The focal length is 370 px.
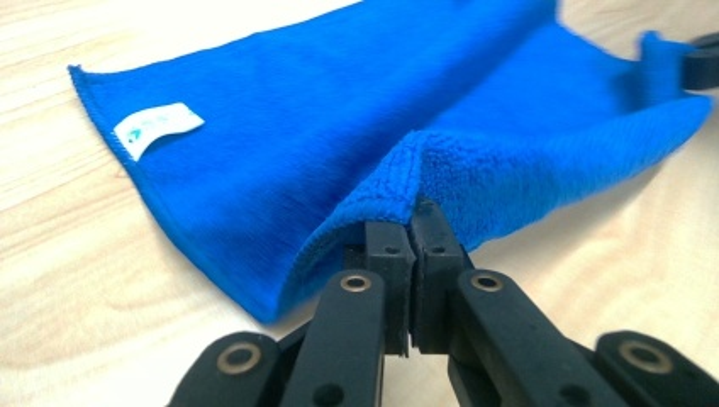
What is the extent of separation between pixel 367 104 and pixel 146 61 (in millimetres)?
119

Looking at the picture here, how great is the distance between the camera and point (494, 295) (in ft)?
0.224

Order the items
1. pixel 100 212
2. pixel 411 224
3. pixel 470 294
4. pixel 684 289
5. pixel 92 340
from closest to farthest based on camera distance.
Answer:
pixel 470 294 → pixel 411 224 → pixel 92 340 → pixel 100 212 → pixel 684 289

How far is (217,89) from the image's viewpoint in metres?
0.189

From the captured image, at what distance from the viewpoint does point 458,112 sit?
0.207 metres

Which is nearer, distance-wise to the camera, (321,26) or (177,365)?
(177,365)

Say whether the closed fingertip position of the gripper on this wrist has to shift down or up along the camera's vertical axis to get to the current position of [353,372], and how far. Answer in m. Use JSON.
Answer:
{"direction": "down", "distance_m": 0.017}

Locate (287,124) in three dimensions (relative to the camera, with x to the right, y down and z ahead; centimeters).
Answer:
(-3.5, -3.9, 18.2)

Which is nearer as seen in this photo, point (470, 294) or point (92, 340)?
point (470, 294)

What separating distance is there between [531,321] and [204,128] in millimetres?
162

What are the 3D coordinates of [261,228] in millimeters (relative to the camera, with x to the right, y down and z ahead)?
(-37, 10, 142)

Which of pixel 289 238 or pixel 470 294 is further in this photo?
pixel 289 238

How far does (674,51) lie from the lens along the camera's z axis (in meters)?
0.222

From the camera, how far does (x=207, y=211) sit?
5.80 inches

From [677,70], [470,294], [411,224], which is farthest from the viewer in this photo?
[677,70]

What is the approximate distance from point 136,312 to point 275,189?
0.067 m

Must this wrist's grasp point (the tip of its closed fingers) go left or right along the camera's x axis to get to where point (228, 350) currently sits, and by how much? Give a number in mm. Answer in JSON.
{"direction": "left", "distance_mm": 32}

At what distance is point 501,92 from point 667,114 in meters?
0.084

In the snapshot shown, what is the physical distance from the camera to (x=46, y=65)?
18.0cm

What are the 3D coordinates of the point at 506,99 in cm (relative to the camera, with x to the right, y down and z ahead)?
(8.9, -6.2, 22.0)

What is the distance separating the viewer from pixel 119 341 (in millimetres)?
123

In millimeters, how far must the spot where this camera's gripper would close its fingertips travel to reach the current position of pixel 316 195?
57

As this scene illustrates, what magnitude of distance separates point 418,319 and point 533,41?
25.0cm

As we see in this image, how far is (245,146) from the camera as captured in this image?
0.563ft

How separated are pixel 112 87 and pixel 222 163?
71 mm

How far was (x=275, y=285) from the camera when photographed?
12.6 cm

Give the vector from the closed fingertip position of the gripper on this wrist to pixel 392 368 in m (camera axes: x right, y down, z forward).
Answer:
(0.002, 0.054, 0.021)
